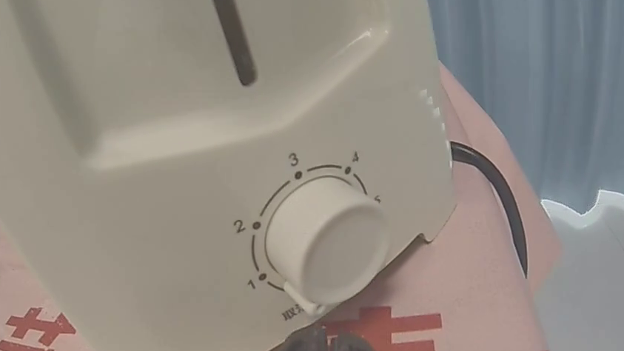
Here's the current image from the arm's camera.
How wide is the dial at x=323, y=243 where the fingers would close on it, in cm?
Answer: 2.7cm
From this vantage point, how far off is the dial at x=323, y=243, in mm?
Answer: 81mm
